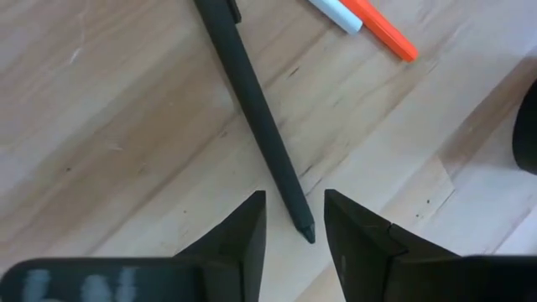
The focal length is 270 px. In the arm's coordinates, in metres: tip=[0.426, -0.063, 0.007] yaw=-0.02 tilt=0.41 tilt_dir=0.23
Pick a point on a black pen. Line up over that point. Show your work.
Black pen: at (255, 109)
Spot straight below the gripper: (280, 186)
Gap right in the picture ≈ -0.013 m
Gap up in the picture ≈ 0.035 m
Picture right, in the arm's axes = (cos(yaw), sin(yaw)) = (cos(-0.02), sin(-0.02)) = (1.000, -0.020)
Picture up, in the arm's axes = (-sin(yaw), cos(yaw)) = (0.020, 1.000)
Move = gap right · picture right + gap up · picture up = -0.013 · (1.000, -0.020) + 0.035 · (0.020, 1.000) = (-0.012, 0.035) m
New position = tip + move = (0.426, -0.063) + (-0.012, 0.035) = (0.414, -0.028) m
Distance to move = √((-0.012)² + 0.035²) = 0.037 m
Already lined up (within 0.02 m)? 0.037 ≥ 0.02, so no
